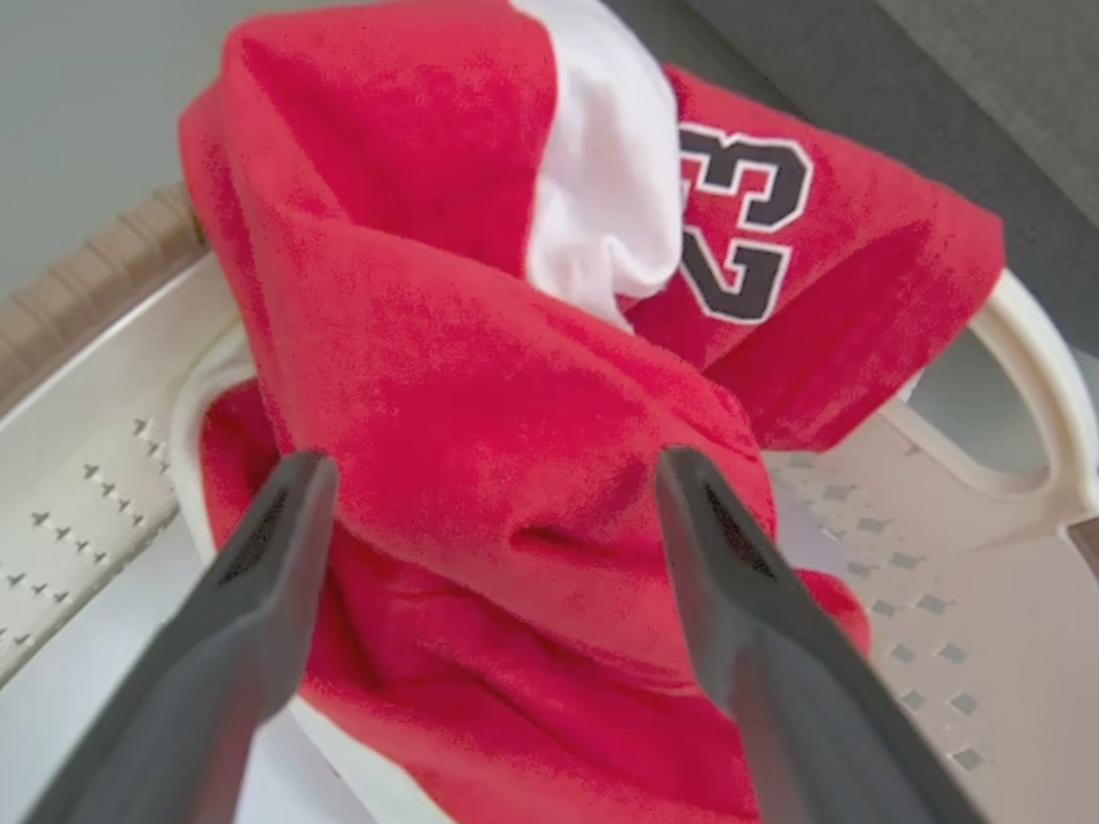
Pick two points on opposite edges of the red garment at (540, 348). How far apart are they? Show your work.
Physical size ≈ 14.6 cm
Edges: (404, 769), (638, 48)
Size in pixels = sqrt((638 - 404)^2 + (769 - 48)^2) = 758 px
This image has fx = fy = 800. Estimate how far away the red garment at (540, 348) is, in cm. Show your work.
Depth = focal length * physical size / size in pixels = 800 * 14.6 / 758 = 15.4 cm
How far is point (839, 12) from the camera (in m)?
0.253
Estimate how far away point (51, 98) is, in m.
0.288
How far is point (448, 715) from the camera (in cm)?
16.4
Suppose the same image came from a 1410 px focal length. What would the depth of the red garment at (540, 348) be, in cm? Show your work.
Depth = focal length * physical size / size in pixels = 1410 * 14.6 / 758 = 27.2 cm
